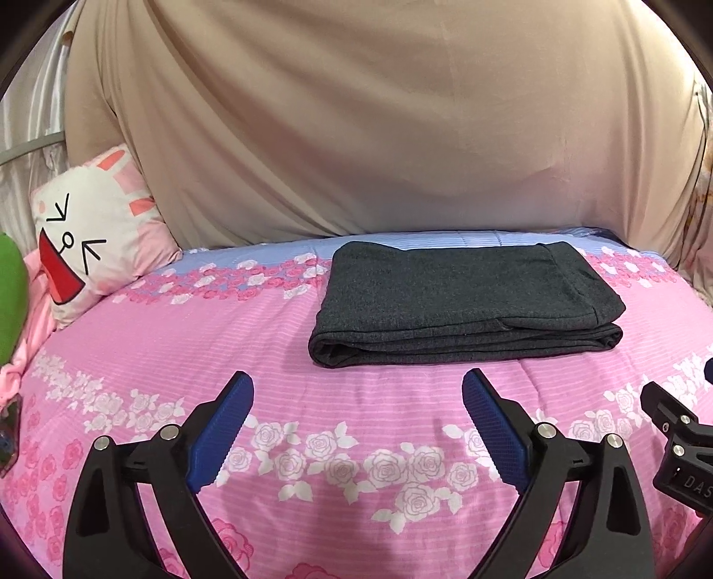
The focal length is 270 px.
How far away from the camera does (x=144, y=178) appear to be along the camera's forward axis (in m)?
0.44

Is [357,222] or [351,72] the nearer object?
[351,72]

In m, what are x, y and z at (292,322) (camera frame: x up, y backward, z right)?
(-0.025, -0.289, -0.070)

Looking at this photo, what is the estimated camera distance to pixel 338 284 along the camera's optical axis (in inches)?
11.69

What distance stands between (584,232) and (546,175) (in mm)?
222

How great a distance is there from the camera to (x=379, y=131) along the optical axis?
0.34 metres

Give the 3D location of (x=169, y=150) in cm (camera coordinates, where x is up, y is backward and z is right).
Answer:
(29.2, -38.8, -37.2)

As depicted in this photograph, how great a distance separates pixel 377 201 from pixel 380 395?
33.6cm

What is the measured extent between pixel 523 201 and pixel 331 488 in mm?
495

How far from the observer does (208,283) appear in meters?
0.40

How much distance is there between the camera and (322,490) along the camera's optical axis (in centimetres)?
13.4

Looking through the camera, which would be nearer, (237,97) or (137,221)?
(237,97)

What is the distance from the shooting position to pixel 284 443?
16.4 centimetres

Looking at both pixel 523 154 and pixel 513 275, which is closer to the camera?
pixel 513 275

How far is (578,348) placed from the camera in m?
0.20

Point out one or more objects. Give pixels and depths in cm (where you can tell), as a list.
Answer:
- beige sheet [379, 125]: 33.1 cm
- bed [268, 348]: 25.5 cm
- rabbit-face cushion [94, 236]

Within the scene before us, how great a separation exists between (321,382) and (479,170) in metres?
0.37

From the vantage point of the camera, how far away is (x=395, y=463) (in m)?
0.15
